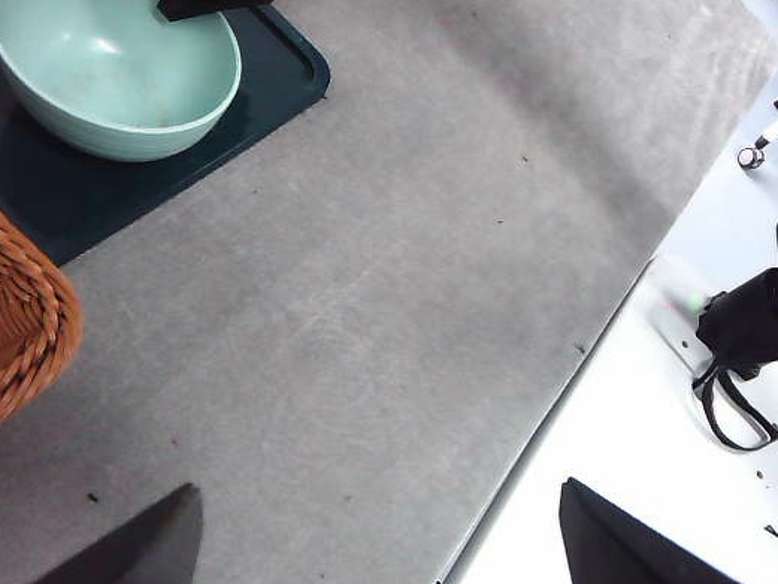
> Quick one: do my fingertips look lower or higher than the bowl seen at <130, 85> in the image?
lower
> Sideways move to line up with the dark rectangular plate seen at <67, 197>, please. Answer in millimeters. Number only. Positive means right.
-165
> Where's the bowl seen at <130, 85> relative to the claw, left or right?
left
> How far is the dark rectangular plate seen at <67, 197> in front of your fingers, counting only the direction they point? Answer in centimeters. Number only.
25.4
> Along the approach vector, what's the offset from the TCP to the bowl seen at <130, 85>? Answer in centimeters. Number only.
32.2
